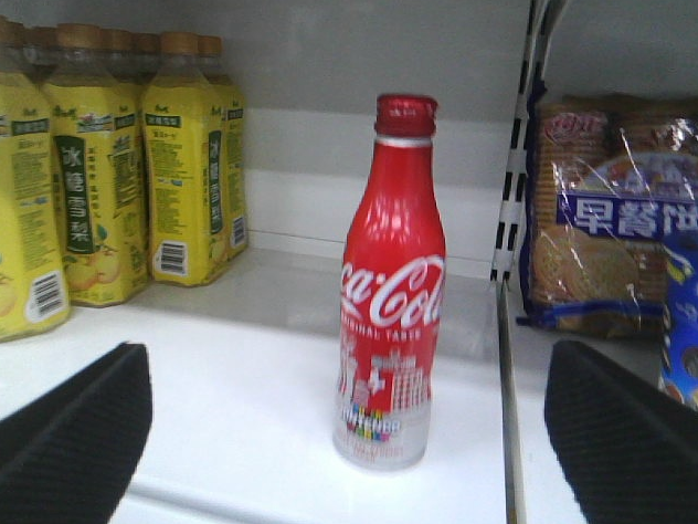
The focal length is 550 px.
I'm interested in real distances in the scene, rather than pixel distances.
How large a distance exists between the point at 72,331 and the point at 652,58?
19.96 inches

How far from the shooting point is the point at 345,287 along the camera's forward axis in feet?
0.888

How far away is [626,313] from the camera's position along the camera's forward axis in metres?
0.418

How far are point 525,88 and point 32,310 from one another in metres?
0.435

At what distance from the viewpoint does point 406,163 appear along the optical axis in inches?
9.76

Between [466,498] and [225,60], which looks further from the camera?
[225,60]

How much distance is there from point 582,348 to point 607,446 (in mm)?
21

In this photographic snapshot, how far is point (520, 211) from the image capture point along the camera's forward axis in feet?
1.726

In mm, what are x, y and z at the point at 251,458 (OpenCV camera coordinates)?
(-51, 103, 294)

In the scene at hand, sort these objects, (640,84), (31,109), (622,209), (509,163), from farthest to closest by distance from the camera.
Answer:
(509,163) > (640,84) > (622,209) > (31,109)

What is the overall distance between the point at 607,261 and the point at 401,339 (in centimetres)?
23.5

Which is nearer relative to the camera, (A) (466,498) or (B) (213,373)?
(A) (466,498)

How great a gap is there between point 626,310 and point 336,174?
294 millimetres

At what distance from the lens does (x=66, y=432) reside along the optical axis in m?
0.088

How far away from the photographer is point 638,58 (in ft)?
1.487

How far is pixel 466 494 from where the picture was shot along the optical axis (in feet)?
0.916

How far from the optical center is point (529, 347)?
0.421 meters

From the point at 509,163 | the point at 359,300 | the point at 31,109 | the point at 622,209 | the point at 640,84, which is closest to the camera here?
the point at 359,300

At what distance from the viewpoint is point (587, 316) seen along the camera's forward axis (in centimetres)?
42.5

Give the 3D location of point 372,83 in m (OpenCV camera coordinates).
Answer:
(0.023, -0.173, 0.523)

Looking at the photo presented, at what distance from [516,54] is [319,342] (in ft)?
1.007

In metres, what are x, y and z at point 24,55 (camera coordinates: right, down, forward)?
(-0.249, -0.159, 0.419)

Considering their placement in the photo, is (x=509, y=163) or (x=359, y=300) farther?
(x=509, y=163)
